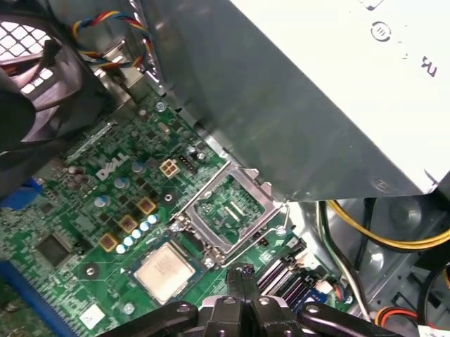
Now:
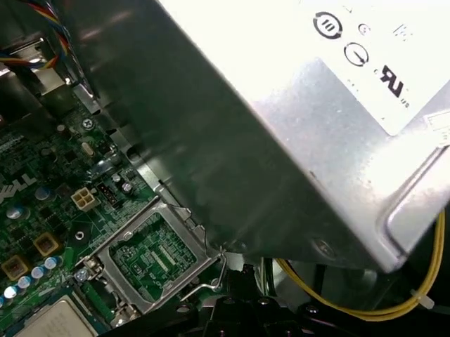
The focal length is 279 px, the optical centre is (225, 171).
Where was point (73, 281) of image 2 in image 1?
[169, 232]
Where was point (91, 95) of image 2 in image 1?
[158, 81]
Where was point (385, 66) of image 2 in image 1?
[424, 56]
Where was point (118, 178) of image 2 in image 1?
[193, 149]
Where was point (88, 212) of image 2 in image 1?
[172, 179]
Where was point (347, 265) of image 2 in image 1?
[397, 194]
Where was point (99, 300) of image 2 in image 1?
[190, 245]
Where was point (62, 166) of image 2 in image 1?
[146, 143]
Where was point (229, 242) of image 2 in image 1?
[291, 194]
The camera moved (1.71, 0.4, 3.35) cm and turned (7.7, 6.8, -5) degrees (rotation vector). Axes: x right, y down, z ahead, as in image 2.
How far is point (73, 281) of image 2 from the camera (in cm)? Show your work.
In image 1: (169, 232)
Lens distortion: small
Without the rotation = (169, 232) rotated by (-7.7, -6.8, 5) degrees = (123, 268)
Parallax in x = 123 − 73 = 50 px
Pixels from centre = 123 − 225 = -102 px
Depth = (focal length × move right − pixels from centre × move ahead) ÷ parallax = (279 × 1.71 − (-102) × 3.35) ÷ 50 = (477.09 − (-341.7)) ÷ 50 = 818.79 ÷ 50 = 16.4 cm
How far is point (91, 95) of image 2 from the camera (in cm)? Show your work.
In image 1: (158, 81)
Lens distortion: small
Without the rotation = (158, 81) rotated by (-7.7, -6.8, 5) degrees = (131, 112)
Parallax in x = 131 − 91 = 40 px
Pixels from centre = 131 − 225 = -94 px
Depth = (focal length × move right − pixels from centre × move ahead) ÷ parallax = (279 × 1.71 − (-94) × 3.35) ÷ 40 = (477.09 − (-314.9)) ÷ 40 = 791.99 ÷ 40 = 19.8 cm
